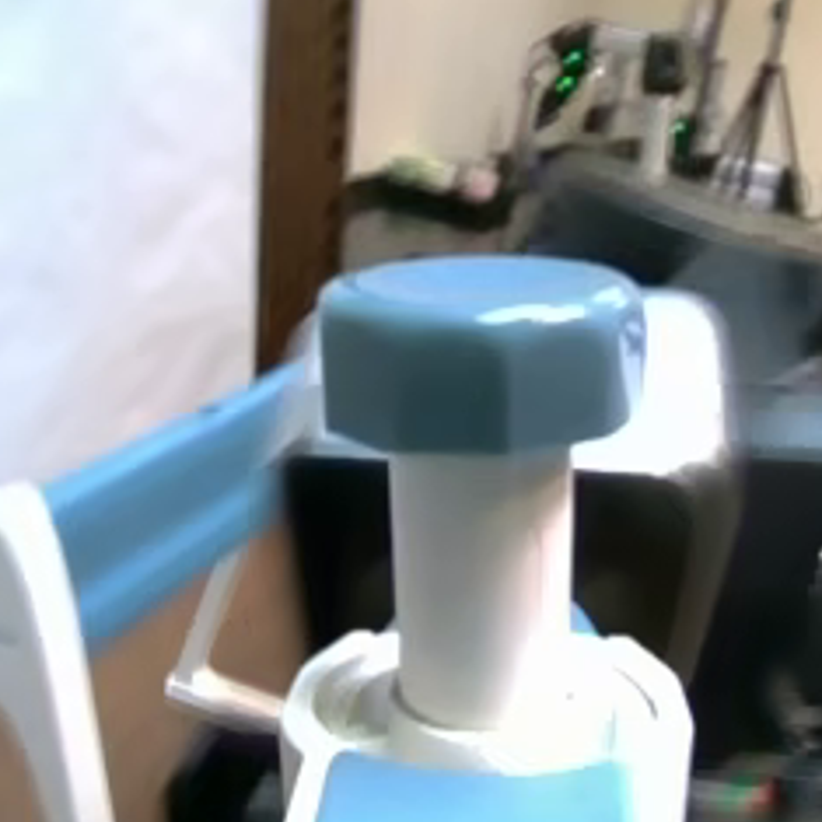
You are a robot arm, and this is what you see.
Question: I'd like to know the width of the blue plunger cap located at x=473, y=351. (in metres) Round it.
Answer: The blue plunger cap located at x=473, y=351: about 0.02 m.

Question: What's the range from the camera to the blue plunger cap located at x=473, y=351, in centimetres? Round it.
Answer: Looks like 7 cm.

